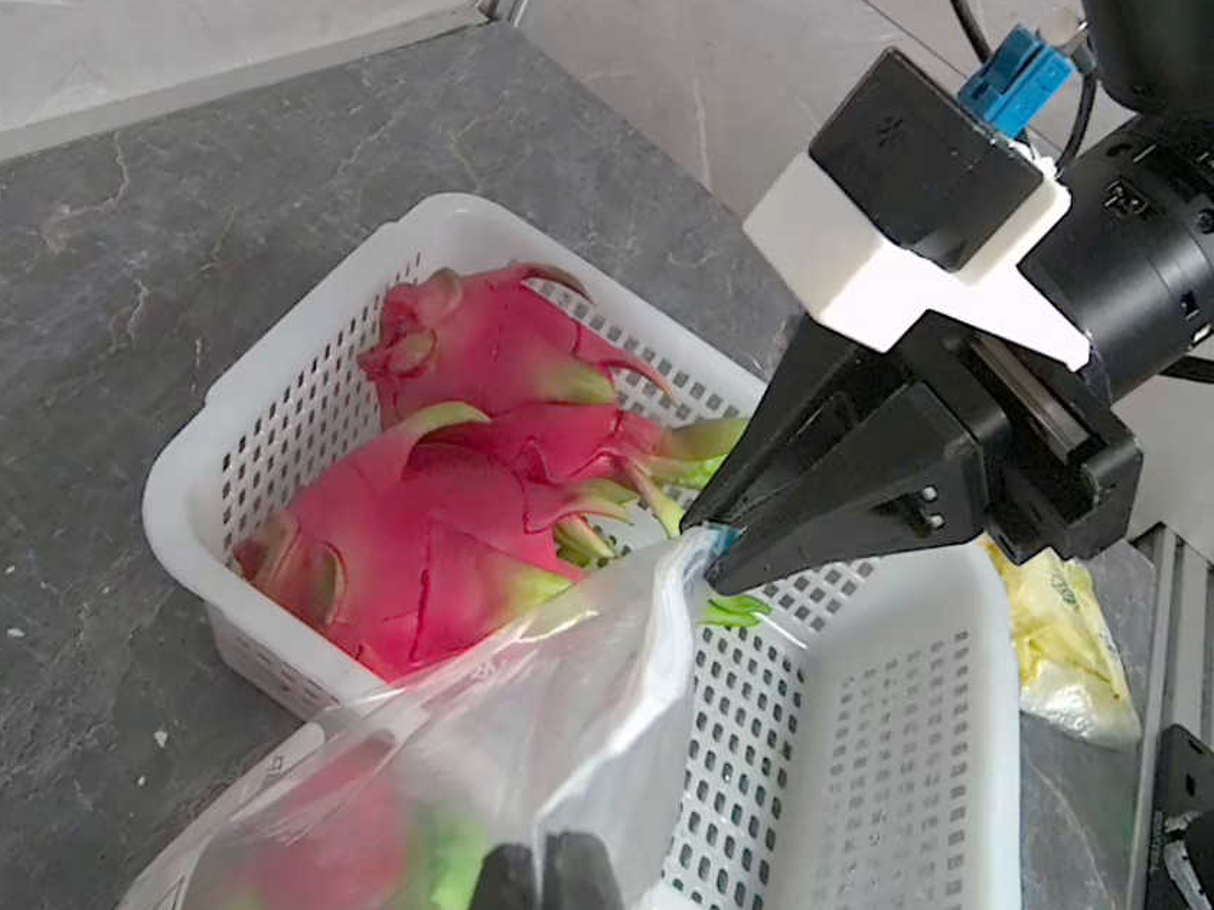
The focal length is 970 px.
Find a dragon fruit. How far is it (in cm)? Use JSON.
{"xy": [482, 345], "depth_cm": 42.2}
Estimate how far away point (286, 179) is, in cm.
62.9
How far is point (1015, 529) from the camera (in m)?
0.257
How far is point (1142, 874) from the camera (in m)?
0.552
